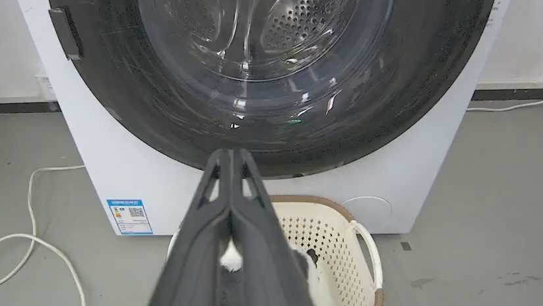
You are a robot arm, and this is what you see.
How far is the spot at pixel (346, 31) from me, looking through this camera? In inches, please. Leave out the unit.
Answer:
17.2
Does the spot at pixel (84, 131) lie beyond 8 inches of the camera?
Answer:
yes
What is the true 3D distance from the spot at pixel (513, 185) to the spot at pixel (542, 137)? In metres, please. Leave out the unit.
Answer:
0.266
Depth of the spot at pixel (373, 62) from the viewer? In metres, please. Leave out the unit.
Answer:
0.412
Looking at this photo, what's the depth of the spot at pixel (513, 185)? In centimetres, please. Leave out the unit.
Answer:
83.3
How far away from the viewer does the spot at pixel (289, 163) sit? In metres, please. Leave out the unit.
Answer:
0.478
